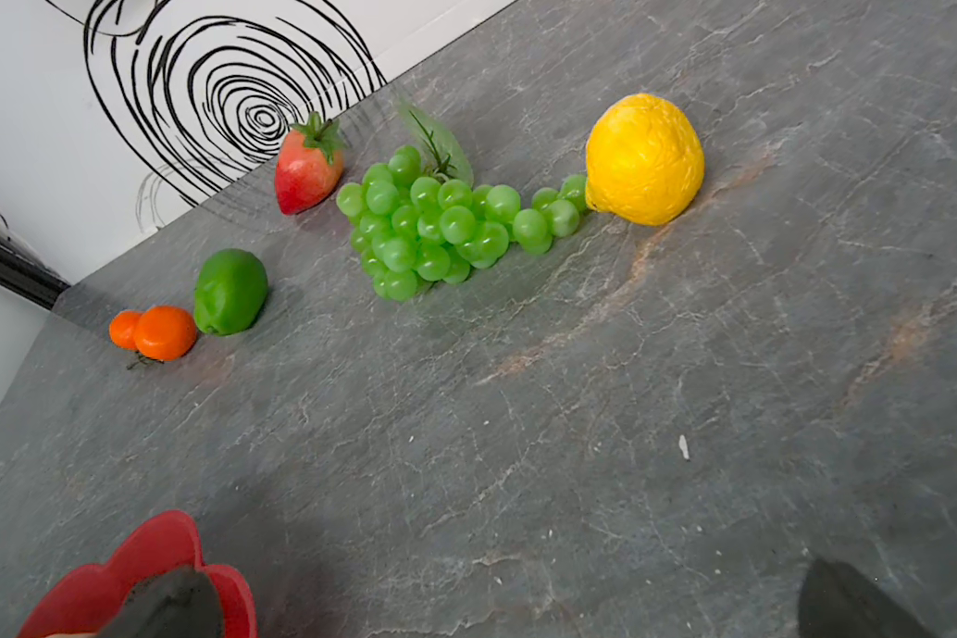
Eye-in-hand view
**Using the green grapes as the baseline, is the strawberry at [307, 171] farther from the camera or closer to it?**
farther

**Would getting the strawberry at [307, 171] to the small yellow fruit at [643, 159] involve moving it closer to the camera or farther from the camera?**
closer

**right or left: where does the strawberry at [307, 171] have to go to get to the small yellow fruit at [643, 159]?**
right

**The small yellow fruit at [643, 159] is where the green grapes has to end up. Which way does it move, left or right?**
right

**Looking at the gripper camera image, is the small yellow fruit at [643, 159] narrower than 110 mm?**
yes

